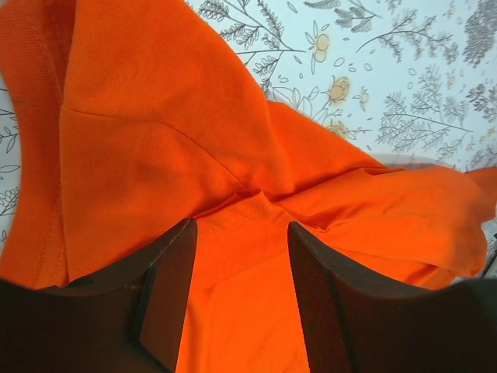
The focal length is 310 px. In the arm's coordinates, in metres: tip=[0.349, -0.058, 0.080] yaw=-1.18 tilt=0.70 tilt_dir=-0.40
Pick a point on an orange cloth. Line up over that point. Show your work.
Orange cloth: at (149, 128)
Spot straight below the gripper: (195, 186)
Error right in the picture ≈ -0.024 m
Error up in the picture ≈ 0.040 m
Picture right, in the arm's axes = (cos(yaw), sin(yaw)) = (cos(-1.18), sin(-1.18)) = (0.381, -0.925)
Picture up, in the arm's axes = (-sin(yaw), cos(yaw)) = (0.925, 0.381)
Move = error right × picture right + error up × picture up = -0.024 × (0.381, -0.925) + 0.040 × (0.925, 0.381) = (0.028, 0.037) m
Target = tip + move = (0.349, -0.058) + (0.028, 0.037) = (0.377, -0.021) m
Distance to move = √(0.028² + 0.037²) = 0.046 m
Lined up to begin with (within 0.02 m)? 0.046 ≥ 0.02, so no
